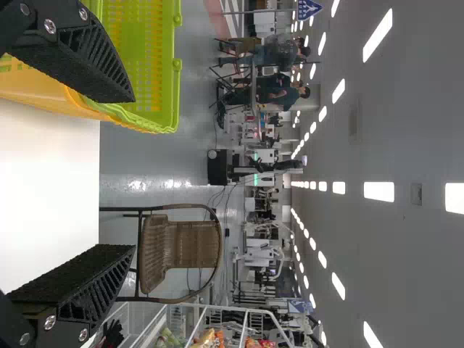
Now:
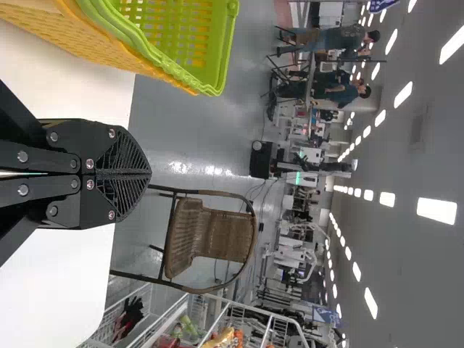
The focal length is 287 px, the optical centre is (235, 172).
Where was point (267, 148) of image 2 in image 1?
[222, 155]
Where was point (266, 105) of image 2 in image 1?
[215, 114]
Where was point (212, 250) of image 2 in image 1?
[183, 260]
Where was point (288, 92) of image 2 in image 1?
[235, 100]
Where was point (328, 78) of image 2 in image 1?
[270, 82]
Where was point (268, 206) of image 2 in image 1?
[231, 211]
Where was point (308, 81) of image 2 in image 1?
[252, 88]
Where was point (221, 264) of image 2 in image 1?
[193, 274]
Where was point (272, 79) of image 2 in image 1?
[218, 89]
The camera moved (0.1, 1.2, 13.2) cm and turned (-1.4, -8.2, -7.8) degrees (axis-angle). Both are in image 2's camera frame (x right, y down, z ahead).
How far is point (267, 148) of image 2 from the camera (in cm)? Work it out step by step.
Same point in image 1: (222, 155)
Lens distortion: small
Without the rotation = (222, 155) rotated by (1.4, 8.2, 7.8) degrees = (266, 149)
Parallax in x = 266 - 267 = -1 px, too small to triangulate
Depth by eye ≈ 443.9 cm
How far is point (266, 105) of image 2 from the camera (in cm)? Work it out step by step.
Same point in image 1: (215, 114)
Lens distortion: small
Without the rotation = (215, 114) rotated by (1.4, 8.2, 7.8) degrees = (265, 107)
Parallax in y = 107 - 105 = 2 px, too small to triangulate
Depth by eye ≈ 503.7 cm
